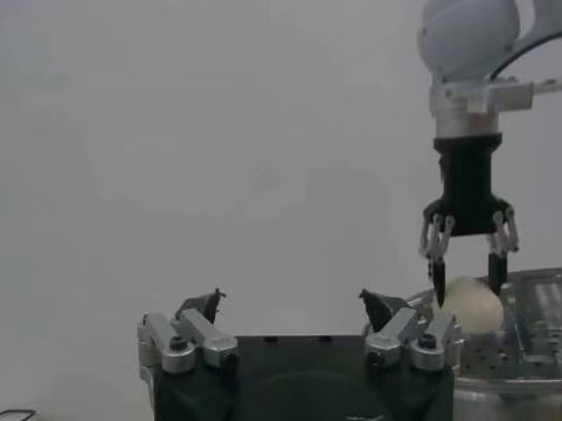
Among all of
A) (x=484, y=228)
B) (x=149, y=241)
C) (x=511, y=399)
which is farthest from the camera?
(x=149, y=241)

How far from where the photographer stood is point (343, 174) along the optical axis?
0.62 metres

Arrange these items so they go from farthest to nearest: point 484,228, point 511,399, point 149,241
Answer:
point 149,241, point 484,228, point 511,399

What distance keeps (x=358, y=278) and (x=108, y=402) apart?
17.51 inches

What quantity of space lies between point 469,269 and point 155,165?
0.58 m

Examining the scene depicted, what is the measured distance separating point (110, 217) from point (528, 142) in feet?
2.47

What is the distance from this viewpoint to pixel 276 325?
24.04 inches

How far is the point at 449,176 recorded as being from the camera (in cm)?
41.2

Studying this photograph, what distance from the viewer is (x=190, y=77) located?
0.57 meters

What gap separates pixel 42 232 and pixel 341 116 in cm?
49.3

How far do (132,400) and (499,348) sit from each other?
0.53 metres

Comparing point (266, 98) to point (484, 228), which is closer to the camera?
point (484, 228)

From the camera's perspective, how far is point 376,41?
2.038 feet

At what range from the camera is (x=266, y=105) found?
1.926ft

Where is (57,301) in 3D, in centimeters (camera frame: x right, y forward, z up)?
(-33.9, 55.7, -13.8)

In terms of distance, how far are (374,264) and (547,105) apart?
1.521 ft

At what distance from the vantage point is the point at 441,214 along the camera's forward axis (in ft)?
1.38

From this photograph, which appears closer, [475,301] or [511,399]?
[511,399]

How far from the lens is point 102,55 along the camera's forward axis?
21.57 inches

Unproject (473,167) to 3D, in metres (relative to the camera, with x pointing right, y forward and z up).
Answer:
(0.200, 0.398, 0.045)

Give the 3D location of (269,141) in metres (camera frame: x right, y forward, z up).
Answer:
(-0.018, 0.590, 0.107)

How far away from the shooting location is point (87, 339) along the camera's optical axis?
1.852 feet

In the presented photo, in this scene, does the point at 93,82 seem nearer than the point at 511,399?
No
